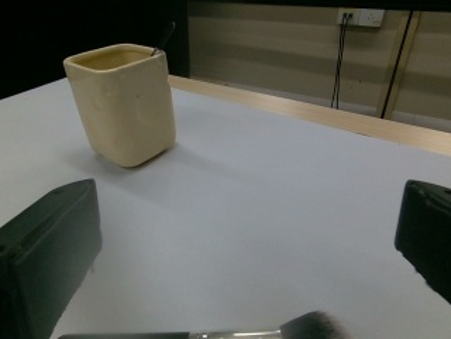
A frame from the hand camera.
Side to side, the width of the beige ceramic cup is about 9.8cm.
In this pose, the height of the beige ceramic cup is 10.7cm.
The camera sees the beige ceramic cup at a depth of 27.8cm.
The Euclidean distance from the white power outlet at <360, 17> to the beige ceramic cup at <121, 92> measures 125.4cm.
